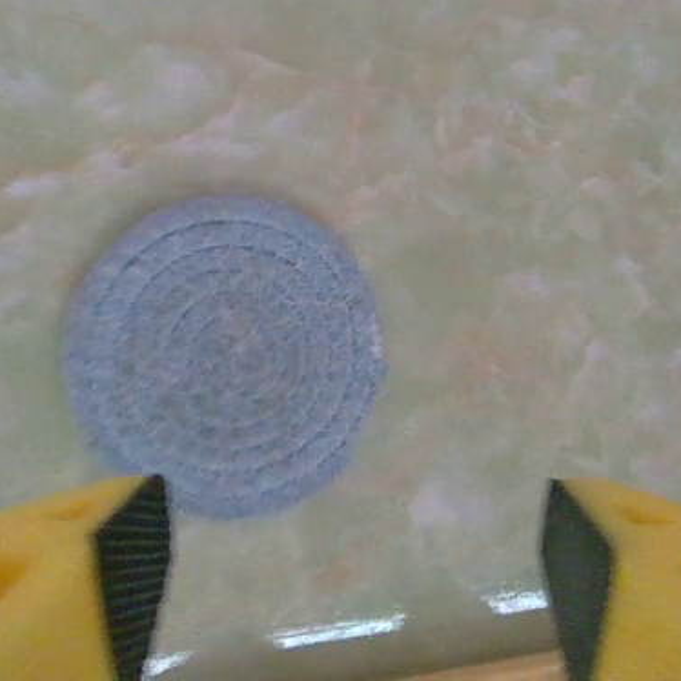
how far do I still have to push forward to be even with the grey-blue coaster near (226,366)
Approx. 11.6 centimetres.
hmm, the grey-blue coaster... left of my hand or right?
Left.
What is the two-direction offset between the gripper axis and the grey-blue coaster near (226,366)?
Left by 4.3 centimetres, down by 7.7 centimetres.
